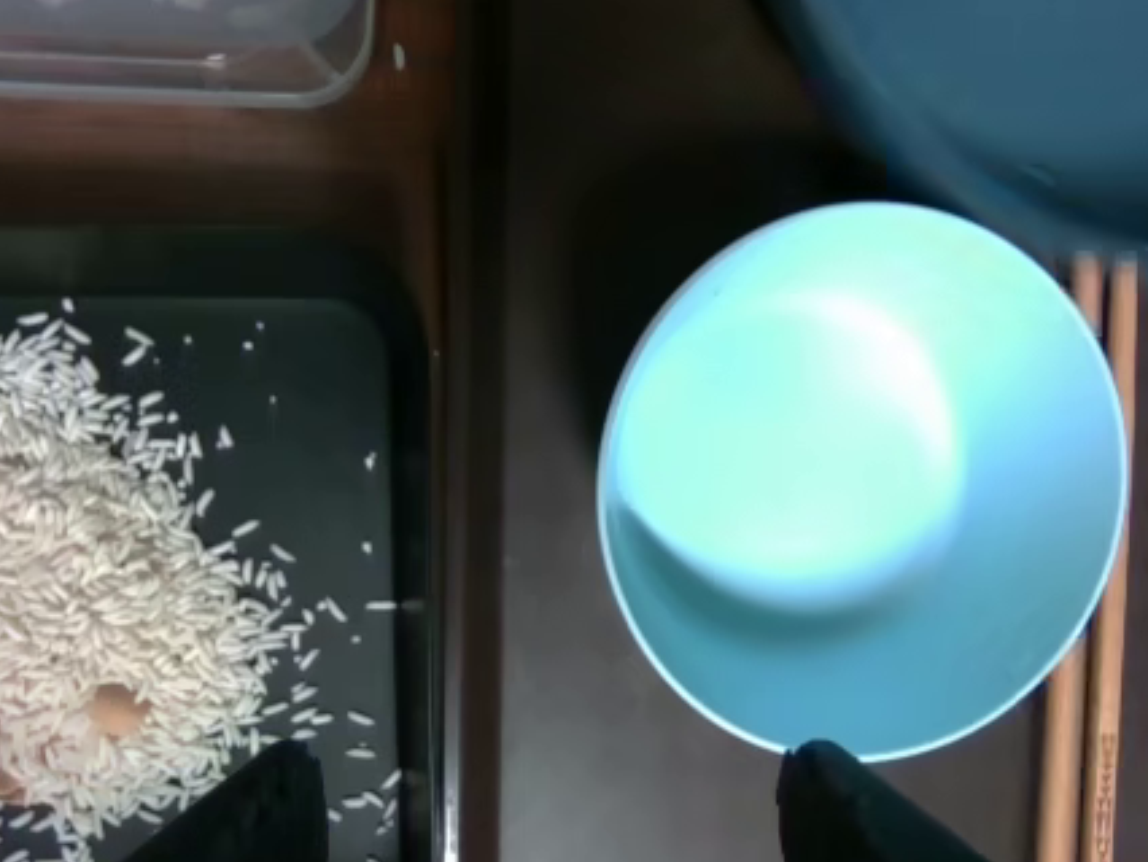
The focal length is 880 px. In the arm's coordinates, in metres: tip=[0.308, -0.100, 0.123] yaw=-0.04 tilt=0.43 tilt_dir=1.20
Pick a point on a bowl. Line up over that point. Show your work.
Bowl: pixel (863, 478)
Going straight down, the gripper lands at: (471, 582)
Error right in the image ≈ 0.103 m
Error up in the image ≈ 0.027 m
Image right, in the arm's axes = (cos(yaw), sin(yaw)) = (cos(-0.04), sin(-0.04)) = (0.999, -0.040)
Image up, in the arm's axes = (-sin(yaw), cos(yaw)) = (0.040, 0.999)
Move = error right * image right + error up * image up = 0.103 * (0.999, -0.040) + 0.027 * (0.040, 0.999) = (0.104, 0.023) m
New position = tip + move = (0.308, -0.100) + (0.104, 0.023) = (0.412, -0.077) m
Distance to move = sqrt(0.104^2 + 0.023^2) = 0.107 m
Lined up to begin with (within 0.02 m)? 0.107 >= 0.02, so no
